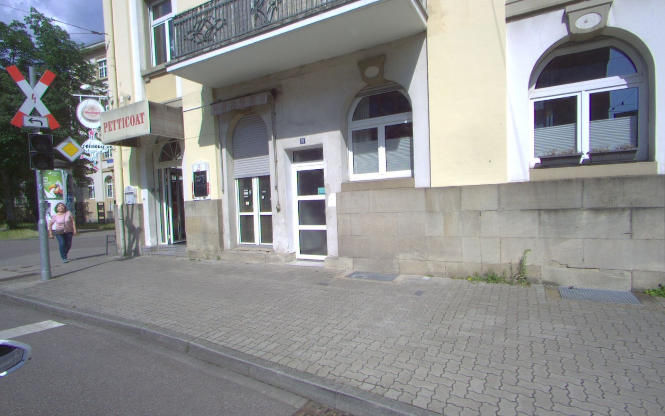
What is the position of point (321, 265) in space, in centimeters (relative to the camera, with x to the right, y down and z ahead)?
(-25, 106, 735)

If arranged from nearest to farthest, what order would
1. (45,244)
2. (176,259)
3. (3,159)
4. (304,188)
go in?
(304,188) < (176,259) < (45,244) < (3,159)

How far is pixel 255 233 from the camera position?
8454 millimetres

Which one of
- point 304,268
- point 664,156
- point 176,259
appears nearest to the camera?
point 664,156

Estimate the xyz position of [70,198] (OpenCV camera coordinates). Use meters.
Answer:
(-15.94, -0.95, 20.68)

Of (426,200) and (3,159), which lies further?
(3,159)

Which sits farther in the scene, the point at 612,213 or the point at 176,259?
the point at 176,259

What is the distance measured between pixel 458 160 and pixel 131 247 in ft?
31.5

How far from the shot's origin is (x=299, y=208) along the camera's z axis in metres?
7.86

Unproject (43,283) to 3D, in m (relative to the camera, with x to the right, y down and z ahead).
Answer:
(-6.10, 1.39, 7.17)

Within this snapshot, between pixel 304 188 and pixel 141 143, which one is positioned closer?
pixel 304 188

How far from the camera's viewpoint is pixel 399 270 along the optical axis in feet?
20.4

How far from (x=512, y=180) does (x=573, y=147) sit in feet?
3.37

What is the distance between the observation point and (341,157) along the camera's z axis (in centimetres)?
688

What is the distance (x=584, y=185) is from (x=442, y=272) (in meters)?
2.41

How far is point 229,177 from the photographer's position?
8527mm

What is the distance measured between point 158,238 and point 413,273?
8.00 meters

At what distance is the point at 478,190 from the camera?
18.1 ft

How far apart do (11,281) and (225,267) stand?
4688 millimetres

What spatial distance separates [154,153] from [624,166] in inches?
432

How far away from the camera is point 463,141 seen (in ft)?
18.6

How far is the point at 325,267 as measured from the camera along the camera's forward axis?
7011 millimetres

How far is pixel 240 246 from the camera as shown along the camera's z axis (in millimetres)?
8666
